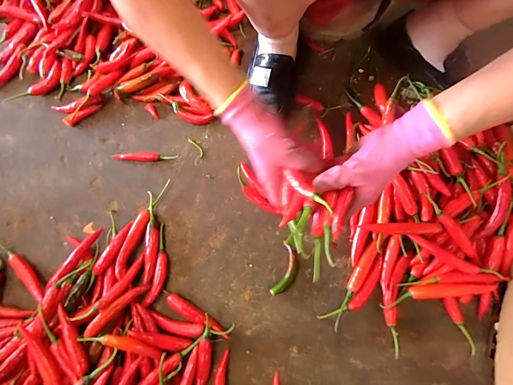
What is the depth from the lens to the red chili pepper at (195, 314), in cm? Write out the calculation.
Edge pixels: (166, 297), (229, 333)
Physical size parallel to the image plane: about 11.6 cm
Size in pixels = sqrt((229 - 166)^2 + (333 - 297)^2) = 73 px
Focal length: about 300 px
Distance from the camera = focal length * physical size / size in pixels = 300 * 11.6 / 73 = 47.7 cm
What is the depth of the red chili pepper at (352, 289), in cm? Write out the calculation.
Edge pixels: (377, 244), (333, 327)
Physical size parallel to the image plane: about 15.4 cm
Size in pixels = sqrt((377 - 333)^2 + (327 - 244)^2) = 94 px
Distance from the camera = focal length * physical size / size in pixels = 300 * 15.4 / 94 = 49.1 cm
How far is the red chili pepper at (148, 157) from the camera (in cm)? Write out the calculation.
Edge pixels: (111, 156), (177, 156)
Physical size parallel to the image plane: about 12.1 cm
Size in pixels = 177 - 111 = 66 px
Distance from the camera = focal length * physical size / size in pixels = 300 * 12.1 / 66 = 55.0 cm
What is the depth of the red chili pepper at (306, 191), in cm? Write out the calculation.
Edge pixels: (290, 169), (331, 215)
Physical size parallel to the image plane: about 7.3 cm
Size in pixels = sqrt((331 - 290)^2 + (215 - 169)^2) = 62 px
Distance from the camera = focal length * physical size / size in pixels = 300 * 7.3 / 62 = 35.3 cm
